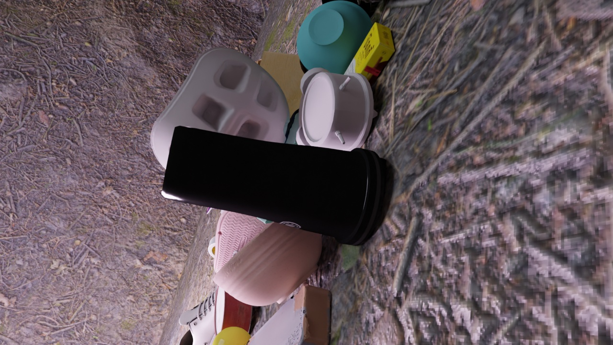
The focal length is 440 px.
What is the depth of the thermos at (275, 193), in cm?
45.6
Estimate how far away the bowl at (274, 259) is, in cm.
54.8
